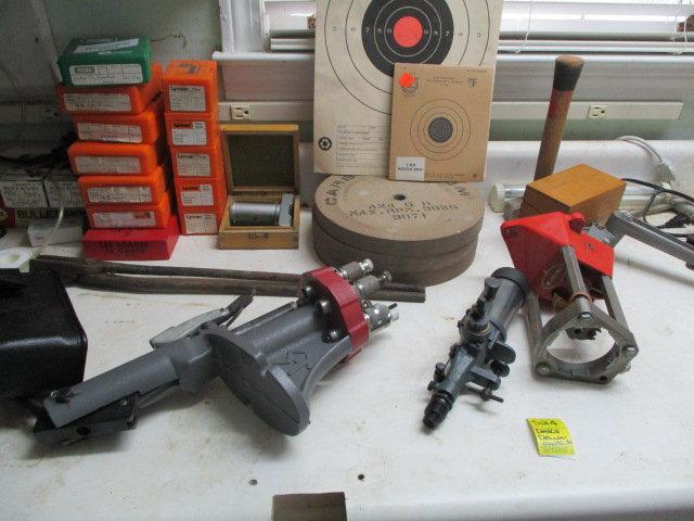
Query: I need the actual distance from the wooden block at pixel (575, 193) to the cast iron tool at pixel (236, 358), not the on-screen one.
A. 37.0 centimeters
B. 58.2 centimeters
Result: B.
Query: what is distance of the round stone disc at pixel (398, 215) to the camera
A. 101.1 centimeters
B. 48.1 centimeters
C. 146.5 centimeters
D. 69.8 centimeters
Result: A.
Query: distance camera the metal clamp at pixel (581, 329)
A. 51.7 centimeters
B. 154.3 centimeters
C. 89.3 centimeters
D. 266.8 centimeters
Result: C.
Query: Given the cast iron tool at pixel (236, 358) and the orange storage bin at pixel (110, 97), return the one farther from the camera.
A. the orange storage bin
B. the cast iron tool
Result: A.
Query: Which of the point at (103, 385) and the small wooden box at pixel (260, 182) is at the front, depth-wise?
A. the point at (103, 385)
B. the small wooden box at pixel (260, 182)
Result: A.
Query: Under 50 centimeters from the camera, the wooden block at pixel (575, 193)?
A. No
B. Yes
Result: A.
